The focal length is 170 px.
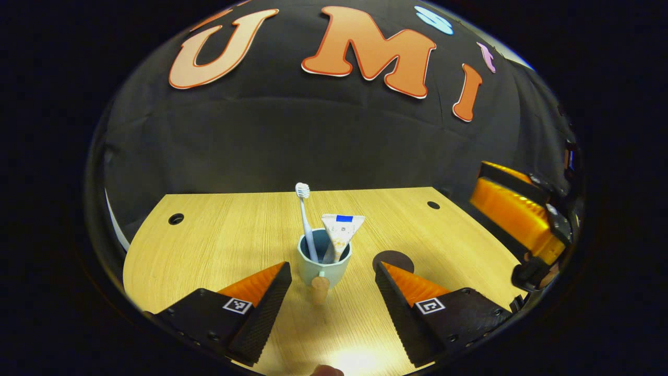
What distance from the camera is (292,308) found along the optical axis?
0.210 meters

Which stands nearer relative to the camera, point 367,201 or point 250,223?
point 250,223

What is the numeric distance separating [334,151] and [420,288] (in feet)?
1.502

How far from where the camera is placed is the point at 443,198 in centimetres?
61.4

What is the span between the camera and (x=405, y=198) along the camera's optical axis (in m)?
0.588

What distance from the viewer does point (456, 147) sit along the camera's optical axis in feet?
1.899

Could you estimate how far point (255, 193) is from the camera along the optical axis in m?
0.518

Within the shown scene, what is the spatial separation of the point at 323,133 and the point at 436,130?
428 millimetres

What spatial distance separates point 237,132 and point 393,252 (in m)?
0.532

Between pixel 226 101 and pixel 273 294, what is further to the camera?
pixel 226 101

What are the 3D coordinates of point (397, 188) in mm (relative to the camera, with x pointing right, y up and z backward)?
(261, 13, -643)

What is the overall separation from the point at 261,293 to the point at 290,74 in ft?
1.551

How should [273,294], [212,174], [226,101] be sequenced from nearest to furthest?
[273,294] → [226,101] → [212,174]

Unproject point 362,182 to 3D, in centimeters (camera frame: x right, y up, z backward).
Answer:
(10.6, 3.7, -58.9)

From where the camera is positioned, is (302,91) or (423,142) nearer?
(302,91)

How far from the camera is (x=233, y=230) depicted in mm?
358

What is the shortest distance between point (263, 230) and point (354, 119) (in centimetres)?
41.7

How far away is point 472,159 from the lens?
658 millimetres

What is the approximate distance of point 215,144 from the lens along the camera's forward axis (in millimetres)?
374

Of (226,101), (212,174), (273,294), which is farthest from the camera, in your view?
(212,174)

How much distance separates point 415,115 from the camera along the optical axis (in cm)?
45.4

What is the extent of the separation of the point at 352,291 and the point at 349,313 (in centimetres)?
5.0

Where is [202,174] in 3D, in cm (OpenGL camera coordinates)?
(-42.1, 6.4, -41.3)
